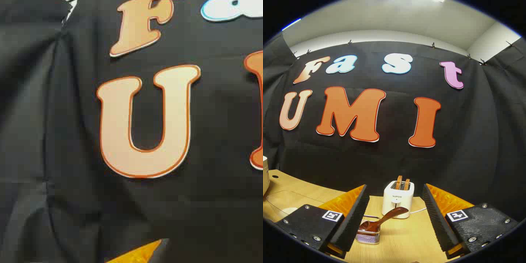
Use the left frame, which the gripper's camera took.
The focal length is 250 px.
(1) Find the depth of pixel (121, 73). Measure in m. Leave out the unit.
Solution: 0.751
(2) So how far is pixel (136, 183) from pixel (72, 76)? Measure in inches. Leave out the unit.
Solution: 21.8
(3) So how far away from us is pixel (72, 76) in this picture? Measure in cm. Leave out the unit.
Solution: 94.0
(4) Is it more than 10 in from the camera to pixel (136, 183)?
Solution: Yep.
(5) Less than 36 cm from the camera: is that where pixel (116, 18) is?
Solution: Nope.
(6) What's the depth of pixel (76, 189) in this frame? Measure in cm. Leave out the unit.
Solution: 80.2
